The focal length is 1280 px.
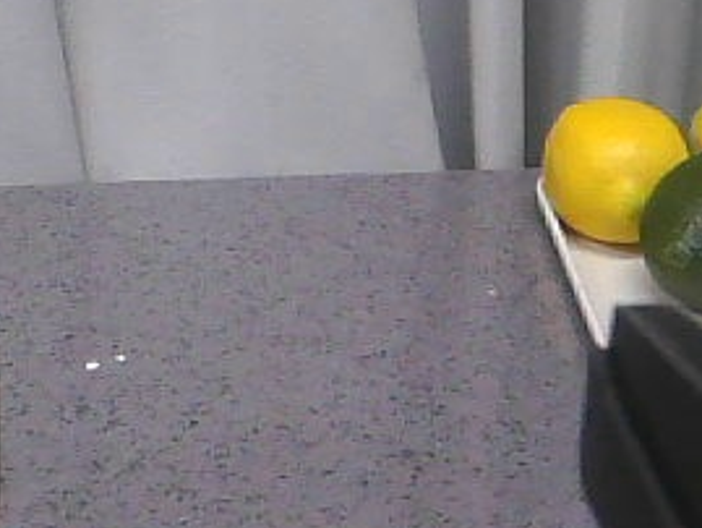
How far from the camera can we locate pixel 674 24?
692 mm

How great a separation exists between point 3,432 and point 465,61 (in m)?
0.312

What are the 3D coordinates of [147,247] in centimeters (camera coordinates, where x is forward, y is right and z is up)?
(60.2, -9.6, 0.8)

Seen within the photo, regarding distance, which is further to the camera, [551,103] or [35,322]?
[551,103]

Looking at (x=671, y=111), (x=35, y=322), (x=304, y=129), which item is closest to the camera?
(x=35, y=322)

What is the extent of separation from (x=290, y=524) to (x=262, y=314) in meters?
0.136

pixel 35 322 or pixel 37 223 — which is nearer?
pixel 35 322

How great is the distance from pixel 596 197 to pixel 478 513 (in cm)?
18.8

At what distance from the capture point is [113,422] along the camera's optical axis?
47.7 cm

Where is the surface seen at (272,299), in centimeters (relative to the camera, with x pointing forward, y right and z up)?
(55.8, -3.4, -1.5)

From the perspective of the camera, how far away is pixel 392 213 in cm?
63.4

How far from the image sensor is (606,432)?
11.3cm

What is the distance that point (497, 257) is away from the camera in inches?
23.26

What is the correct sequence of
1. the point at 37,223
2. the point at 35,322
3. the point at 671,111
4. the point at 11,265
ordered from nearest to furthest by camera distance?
1. the point at 35,322
2. the point at 11,265
3. the point at 37,223
4. the point at 671,111

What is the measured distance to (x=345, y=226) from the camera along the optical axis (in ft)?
2.041

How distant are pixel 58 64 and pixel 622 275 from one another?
0.291m

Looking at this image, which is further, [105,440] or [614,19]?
[614,19]

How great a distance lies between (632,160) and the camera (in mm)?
564

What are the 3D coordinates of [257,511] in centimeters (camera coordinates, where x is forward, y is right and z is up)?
(43.2, -3.1, -8.0)

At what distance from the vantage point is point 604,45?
677 millimetres

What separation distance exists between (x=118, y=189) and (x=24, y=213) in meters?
0.051

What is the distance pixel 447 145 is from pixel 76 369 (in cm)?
26.1

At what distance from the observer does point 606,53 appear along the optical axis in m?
0.679
